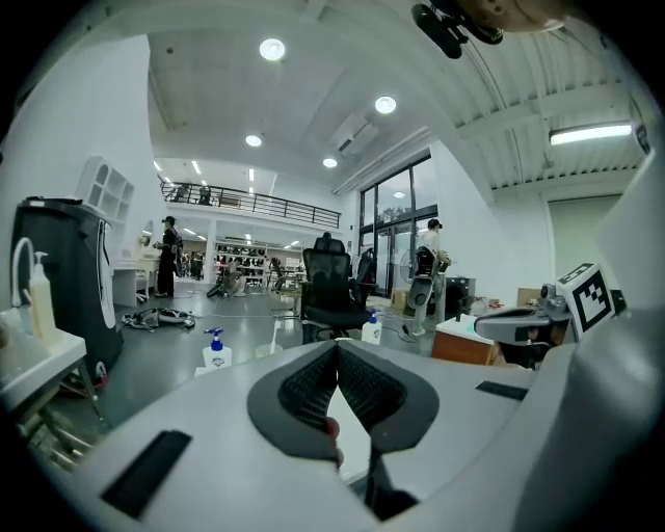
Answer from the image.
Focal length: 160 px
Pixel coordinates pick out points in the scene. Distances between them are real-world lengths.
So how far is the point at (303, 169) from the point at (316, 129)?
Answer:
About 200.3 cm
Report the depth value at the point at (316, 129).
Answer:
About 444.1 cm
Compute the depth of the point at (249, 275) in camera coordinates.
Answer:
About 562.8 cm
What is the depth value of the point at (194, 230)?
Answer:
About 479.0 cm
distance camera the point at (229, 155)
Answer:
About 467.8 cm
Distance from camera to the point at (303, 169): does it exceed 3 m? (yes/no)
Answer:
Yes
